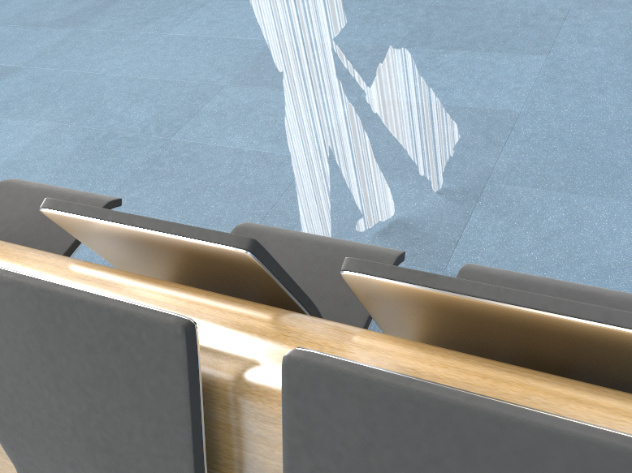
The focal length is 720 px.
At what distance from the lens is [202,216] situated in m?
2.79

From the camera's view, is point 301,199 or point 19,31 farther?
point 19,31

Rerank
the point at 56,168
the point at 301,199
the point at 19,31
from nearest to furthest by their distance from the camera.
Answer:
the point at 301,199, the point at 56,168, the point at 19,31

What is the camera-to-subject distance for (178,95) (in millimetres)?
3616

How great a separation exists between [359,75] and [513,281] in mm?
846

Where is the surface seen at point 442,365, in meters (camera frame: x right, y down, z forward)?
(0.19, 0.19, 1.06)

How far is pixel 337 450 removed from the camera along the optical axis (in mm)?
993

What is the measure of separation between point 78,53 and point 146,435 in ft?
11.7

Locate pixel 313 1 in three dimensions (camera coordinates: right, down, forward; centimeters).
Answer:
(-1, -65, 196)

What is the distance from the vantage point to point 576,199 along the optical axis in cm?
247

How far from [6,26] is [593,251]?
4194 millimetres

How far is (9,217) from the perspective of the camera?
230 cm

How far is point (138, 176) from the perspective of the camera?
3100 millimetres

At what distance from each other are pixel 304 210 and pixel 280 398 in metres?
1.24

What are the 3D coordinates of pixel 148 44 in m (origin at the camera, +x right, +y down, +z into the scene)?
(-0.98, -1.12, 4.18)

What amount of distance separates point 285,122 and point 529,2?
219cm

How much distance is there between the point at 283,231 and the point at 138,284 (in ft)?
2.31

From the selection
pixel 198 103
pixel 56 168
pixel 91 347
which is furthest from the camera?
pixel 198 103

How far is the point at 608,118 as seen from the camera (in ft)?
9.18

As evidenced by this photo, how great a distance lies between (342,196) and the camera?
2726 mm

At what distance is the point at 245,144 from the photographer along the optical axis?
314 centimetres

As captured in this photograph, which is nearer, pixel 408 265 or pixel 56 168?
pixel 408 265

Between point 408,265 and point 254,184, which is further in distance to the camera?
point 254,184
